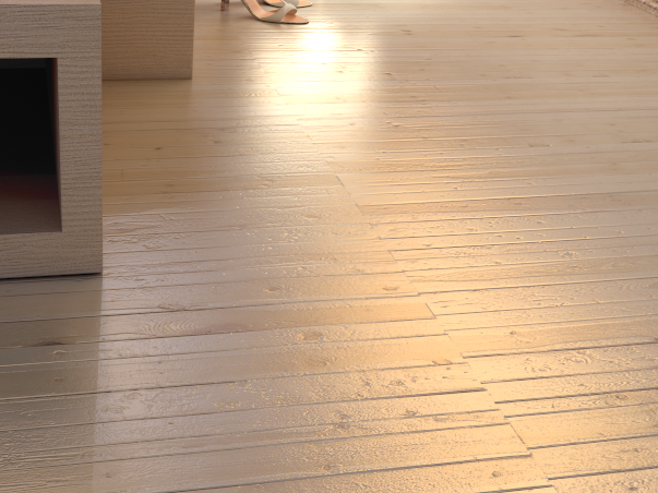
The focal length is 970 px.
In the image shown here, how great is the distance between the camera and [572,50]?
6.58 ft

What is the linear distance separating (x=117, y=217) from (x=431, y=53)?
924mm

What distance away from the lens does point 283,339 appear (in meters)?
0.99

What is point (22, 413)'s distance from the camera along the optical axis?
84cm

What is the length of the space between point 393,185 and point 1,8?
0.62 metres

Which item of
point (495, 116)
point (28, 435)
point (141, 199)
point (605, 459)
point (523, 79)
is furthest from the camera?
point (523, 79)

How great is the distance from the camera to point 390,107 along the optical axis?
1616 millimetres

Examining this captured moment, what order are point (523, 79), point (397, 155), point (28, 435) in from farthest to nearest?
point (523, 79) > point (397, 155) > point (28, 435)

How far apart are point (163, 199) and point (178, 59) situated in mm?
471

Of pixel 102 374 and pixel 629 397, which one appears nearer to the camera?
pixel 102 374

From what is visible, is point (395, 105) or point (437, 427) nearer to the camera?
point (437, 427)

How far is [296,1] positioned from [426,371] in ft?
4.39

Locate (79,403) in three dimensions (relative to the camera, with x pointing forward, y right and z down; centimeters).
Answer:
(87, -23, 14)

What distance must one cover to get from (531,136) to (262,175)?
0.47 metres

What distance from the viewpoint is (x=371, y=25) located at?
80.7 inches

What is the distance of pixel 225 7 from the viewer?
6.75 ft

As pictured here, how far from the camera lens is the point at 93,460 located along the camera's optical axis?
802 mm

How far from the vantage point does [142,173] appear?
1298mm

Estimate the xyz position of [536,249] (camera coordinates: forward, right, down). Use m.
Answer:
(1.22, 0.25, 0.00)

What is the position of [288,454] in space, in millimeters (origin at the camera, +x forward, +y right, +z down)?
(838, -35, 177)

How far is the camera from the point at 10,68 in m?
1.46

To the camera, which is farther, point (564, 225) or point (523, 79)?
point (523, 79)

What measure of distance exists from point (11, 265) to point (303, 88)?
0.76m
